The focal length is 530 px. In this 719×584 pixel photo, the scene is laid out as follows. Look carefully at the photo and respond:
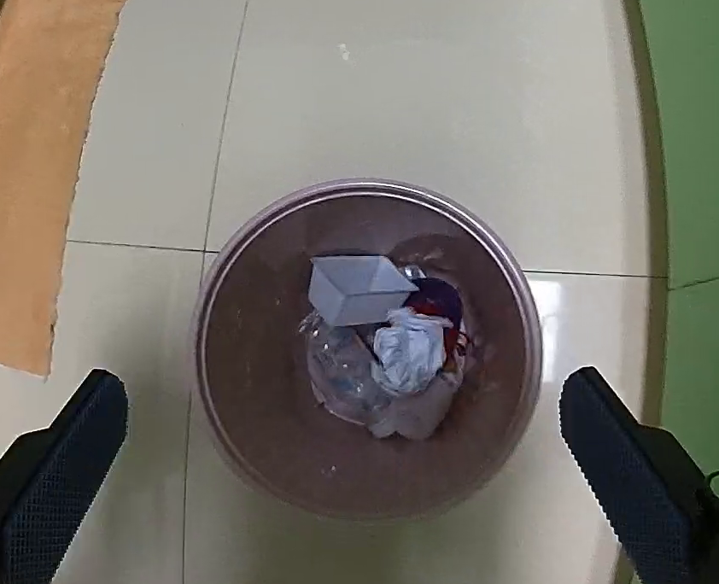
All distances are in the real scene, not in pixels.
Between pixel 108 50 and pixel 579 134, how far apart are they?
0.59 metres

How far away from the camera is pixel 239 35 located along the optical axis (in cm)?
55.5

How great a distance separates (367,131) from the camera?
0.52 m

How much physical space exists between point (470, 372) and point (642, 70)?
15.48 inches

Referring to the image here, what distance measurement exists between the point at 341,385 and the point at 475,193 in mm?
228

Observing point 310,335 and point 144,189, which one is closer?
point 310,335

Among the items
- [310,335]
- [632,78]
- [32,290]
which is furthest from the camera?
[32,290]

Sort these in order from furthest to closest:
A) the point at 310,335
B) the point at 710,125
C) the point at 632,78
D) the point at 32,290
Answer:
the point at 32,290
the point at 632,78
the point at 310,335
the point at 710,125

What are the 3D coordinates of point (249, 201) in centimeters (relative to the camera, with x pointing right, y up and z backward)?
(-11.5, 9.4, -53.3)

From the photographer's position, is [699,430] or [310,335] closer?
[699,430]

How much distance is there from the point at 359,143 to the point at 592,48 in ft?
0.95

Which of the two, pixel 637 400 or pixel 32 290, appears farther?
pixel 32 290

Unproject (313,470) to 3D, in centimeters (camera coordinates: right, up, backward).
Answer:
(-3.1, -12.7, -35.4)

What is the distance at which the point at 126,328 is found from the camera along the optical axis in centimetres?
53.8

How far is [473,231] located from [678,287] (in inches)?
9.28

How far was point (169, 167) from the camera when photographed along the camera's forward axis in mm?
549

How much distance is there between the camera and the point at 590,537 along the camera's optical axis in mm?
457

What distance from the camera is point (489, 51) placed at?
20.31 inches

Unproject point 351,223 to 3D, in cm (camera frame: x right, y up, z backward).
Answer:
(-0.6, 4.7, -35.7)

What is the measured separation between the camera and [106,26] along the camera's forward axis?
585 mm

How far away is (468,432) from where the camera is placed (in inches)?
14.47

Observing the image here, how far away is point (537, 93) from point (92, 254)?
0.53 metres

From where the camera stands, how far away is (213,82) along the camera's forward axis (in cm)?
55.3
